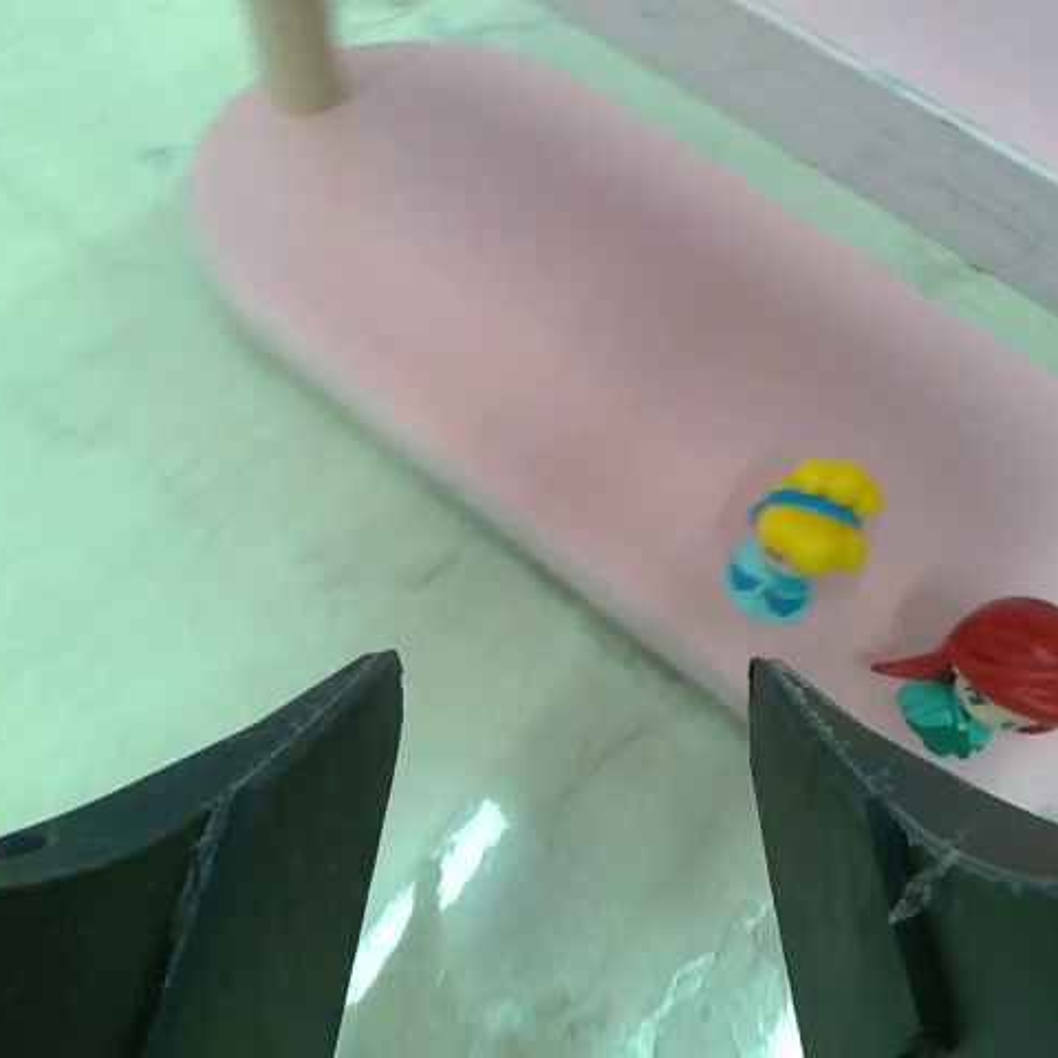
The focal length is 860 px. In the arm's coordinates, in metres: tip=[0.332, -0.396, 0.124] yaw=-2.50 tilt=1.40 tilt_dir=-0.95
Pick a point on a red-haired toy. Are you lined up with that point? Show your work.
Red-haired toy: at (1010, 671)
Where the gripper would land if lowered straight down: (546, 827)
Gap right in the image ~ 0.104 m
Gap up in the image ~ 0.021 m
Image right, in the arm's axes = (cos(yaw), sin(yaw)) = (cos(-2.50), sin(-2.50)) = (-0.801, -0.598)
Image up, in the arm's axes = (-sin(yaw), cos(yaw)) = (0.598, -0.801)
Move = gap right * image right + gap up * image up = 0.104 * (-0.801, -0.598) + 0.021 * (0.598, -0.801) = (-0.071, -0.079) m
New position = tip + move = (0.332, -0.396) + (-0.071, -0.079) = (0.261, -0.475) m
Length of the move = sqrt((-0.071)**2 + (-0.079)**2) = 0.106 m
Lined up (within 0.02 m)? 0.106 >= 0.02, so no
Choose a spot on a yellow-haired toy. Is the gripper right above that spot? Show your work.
Yellow-haired toy: at (810, 523)
Where the gripper would land if lowered straight down: (546, 827)
Gap right in the image ~ 0.060 m
Gap up in the image ~ 0.057 m
Image right, in the arm's axes = (cos(yaw), sin(yaw)) = (cos(-2.50), sin(-2.50)) = (-0.801, -0.598)
Image up, in the arm's axes = (-sin(yaw), cos(yaw)) = (0.598, -0.801)
Move = gap right * image right + gap up * image up = 0.060 * (-0.801, -0.598) + 0.057 * (0.598, -0.801) = (-0.014, -0.082) m
New position = tip + move = (0.332, -0.396) + (-0.014, -0.082) = (0.318, -0.478) m
Length of the move = sqrt((-0.014)**2 + (-0.082)**2) = 0.083 m
Lined up (within 0.02 m)? 0.083 >= 0.02, so no
